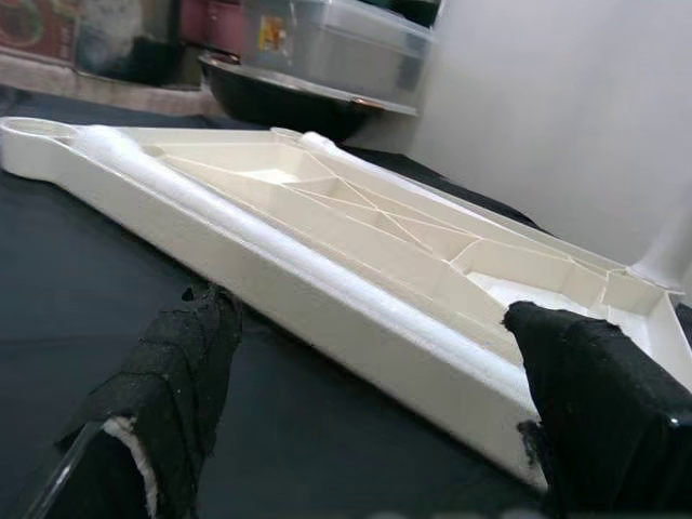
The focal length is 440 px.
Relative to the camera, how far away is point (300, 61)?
717 mm

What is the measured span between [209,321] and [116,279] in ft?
0.586

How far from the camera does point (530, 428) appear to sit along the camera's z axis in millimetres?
91

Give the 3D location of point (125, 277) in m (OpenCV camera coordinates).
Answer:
(-0.121, 0.010, 0.235)

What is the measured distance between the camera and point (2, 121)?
1.024ft

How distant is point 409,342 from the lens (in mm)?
180

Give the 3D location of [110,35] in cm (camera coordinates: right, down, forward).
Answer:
(-44.4, -41.7, 80.8)

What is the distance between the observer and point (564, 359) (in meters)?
0.081

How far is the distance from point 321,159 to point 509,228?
0.215 m

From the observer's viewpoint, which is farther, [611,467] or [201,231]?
[201,231]

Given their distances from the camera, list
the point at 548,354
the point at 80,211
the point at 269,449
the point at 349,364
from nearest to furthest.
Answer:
1. the point at 548,354
2. the point at 269,449
3. the point at 349,364
4. the point at 80,211

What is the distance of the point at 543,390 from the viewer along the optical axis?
0.088m

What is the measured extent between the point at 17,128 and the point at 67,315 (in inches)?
7.85

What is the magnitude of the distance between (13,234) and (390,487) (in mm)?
244

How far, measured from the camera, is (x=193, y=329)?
0.077 meters

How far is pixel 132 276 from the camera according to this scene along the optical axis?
0.237 meters

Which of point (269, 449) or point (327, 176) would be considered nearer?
point (269, 449)

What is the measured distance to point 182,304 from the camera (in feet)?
0.285

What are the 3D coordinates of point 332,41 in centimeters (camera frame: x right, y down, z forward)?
(-2.7, -34.6, 69.2)

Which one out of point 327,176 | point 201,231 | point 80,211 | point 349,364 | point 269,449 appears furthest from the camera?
point 327,176

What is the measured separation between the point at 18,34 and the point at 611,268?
0.963m

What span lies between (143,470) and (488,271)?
0.348 metres

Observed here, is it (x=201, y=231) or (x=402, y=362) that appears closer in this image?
(x=402, y=362)
